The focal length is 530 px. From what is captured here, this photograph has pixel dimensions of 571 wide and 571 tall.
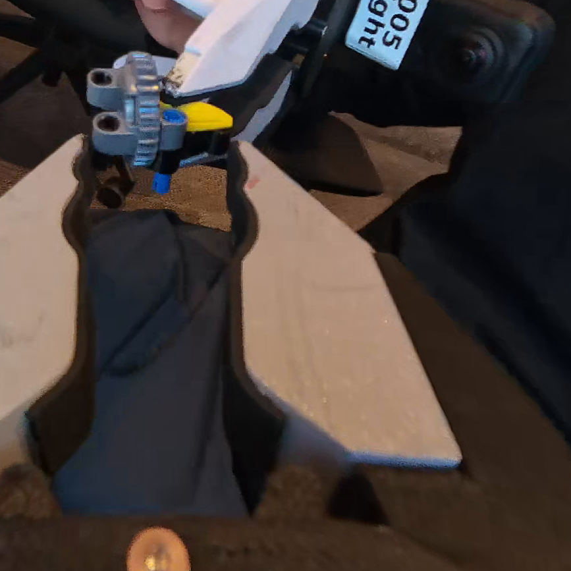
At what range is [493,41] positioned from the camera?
226 mm

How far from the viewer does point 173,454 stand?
31.4cm

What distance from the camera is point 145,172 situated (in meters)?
1.24

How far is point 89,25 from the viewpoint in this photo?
74.6 cm

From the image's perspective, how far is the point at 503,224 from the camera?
1.012 feet

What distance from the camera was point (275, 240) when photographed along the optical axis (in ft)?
0.32

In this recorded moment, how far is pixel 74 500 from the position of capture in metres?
0.28

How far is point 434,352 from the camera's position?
8.5cm

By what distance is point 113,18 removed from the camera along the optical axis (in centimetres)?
75.9
